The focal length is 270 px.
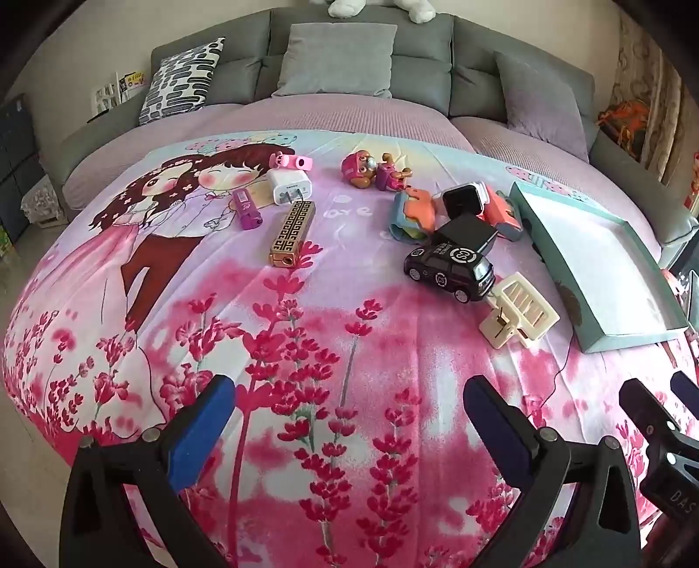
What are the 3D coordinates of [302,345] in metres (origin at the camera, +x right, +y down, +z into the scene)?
(-0.028, 0.027, 0.160)

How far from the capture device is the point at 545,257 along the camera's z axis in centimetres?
22.1

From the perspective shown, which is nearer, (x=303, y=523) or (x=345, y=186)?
(x=303, y=523)

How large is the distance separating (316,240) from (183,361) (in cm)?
14.5

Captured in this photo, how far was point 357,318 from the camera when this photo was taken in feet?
0.58

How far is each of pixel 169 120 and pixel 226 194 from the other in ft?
2.79

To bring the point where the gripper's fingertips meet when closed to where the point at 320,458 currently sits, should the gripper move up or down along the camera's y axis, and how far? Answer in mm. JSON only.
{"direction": "down", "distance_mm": 45}

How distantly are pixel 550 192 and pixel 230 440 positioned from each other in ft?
1.44

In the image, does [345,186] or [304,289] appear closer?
[304,289]

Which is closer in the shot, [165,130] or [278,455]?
[278,455]

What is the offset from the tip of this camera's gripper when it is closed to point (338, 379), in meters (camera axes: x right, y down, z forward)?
(-0.005, 0.009, 0.016)

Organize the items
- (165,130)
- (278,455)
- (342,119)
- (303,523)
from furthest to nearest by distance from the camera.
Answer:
(165,130) > (342,119) > (278,455) > (303,523)

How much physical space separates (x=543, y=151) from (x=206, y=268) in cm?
84.7

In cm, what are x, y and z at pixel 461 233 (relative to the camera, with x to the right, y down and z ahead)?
(9.2, -5.5, 20.0)

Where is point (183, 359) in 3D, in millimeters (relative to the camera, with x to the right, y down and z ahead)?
(-107, 38, 148)

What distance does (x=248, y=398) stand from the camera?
136mm

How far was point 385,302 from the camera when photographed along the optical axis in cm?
18.6

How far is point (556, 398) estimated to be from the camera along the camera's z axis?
0.444ft

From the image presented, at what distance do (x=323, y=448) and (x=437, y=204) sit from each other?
9.19 inches

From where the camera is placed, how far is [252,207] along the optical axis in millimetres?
245

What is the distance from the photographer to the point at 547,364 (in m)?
0.15

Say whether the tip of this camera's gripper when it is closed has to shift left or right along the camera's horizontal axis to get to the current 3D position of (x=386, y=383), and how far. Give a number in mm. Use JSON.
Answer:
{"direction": "right", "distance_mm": 22}

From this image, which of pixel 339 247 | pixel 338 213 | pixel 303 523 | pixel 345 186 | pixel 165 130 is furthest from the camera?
pixel 165 130

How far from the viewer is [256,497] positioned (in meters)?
0.10

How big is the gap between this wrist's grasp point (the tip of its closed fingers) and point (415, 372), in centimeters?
4.5

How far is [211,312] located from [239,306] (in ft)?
0.07

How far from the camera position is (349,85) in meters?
0.67
